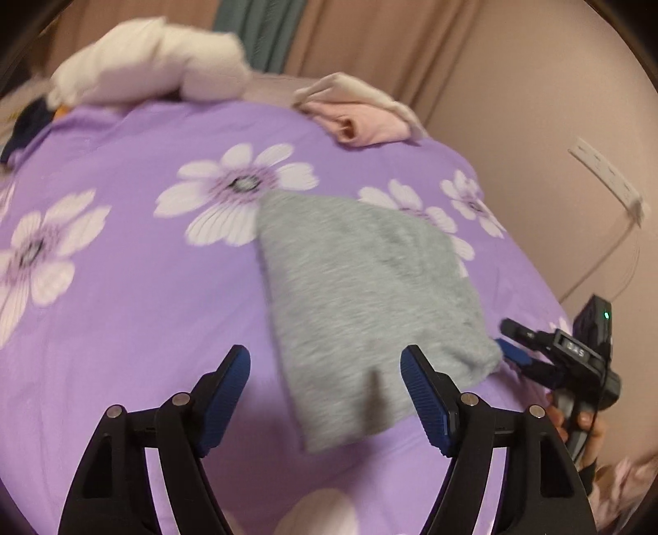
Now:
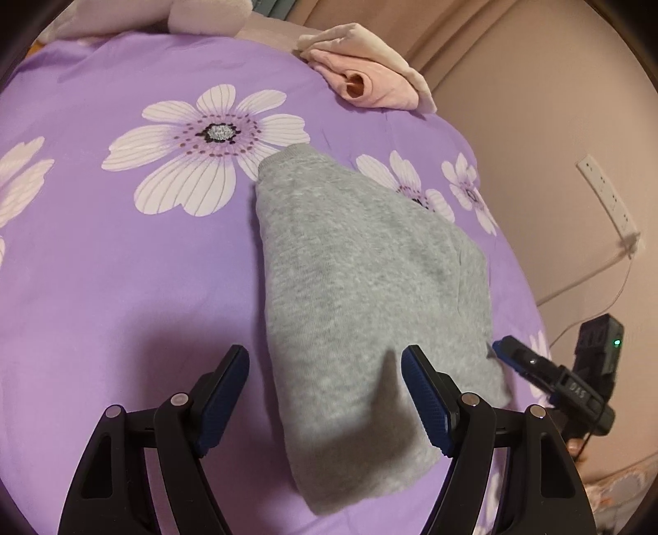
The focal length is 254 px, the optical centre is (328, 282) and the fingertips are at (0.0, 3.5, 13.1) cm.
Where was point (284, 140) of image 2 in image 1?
[298, 184]
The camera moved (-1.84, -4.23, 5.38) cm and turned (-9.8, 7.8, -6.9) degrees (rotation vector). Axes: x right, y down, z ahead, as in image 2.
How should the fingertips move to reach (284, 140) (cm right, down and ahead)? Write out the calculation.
Match in image 1: (298, 184)
Lens distortion: too large to triangulate
Depth ~ 27.4 cm
Right of the camera ~ -5.3 cm
Down from the camera ~ -17.4 cm
From the fingertips = (right, down, depth) - fingertips = (-5.3, -17.4, 27.4) - (0.0, 3.5, 13.1) = (-5.3, -20.9, 14.3) cm
Is that point where the fingertips would close? no
